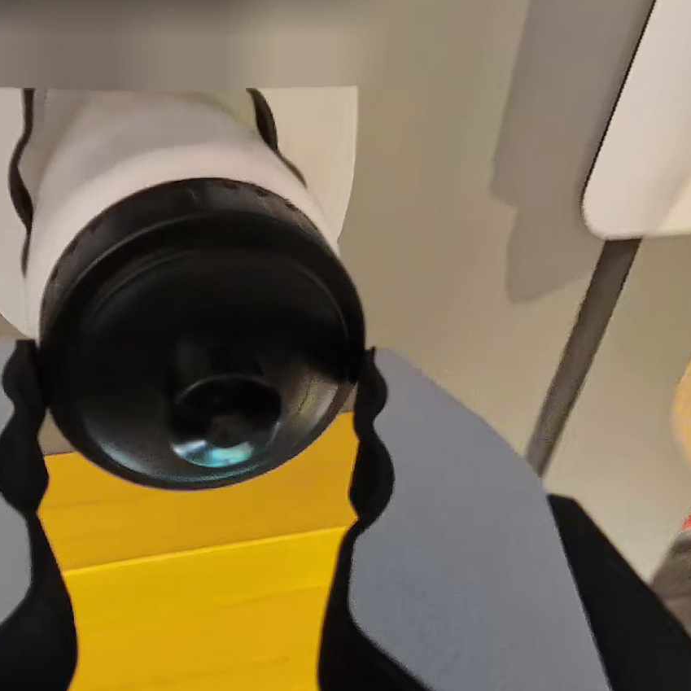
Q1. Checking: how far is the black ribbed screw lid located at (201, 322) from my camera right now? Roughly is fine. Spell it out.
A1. twelve centimetres

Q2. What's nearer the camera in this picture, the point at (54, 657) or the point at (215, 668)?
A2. the point at (54, 657)

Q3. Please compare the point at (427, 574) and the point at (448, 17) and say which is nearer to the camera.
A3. the point at (427, 574)

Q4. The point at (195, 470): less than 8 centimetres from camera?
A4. no

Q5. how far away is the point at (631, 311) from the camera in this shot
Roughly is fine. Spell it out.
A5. forty-six centimetres

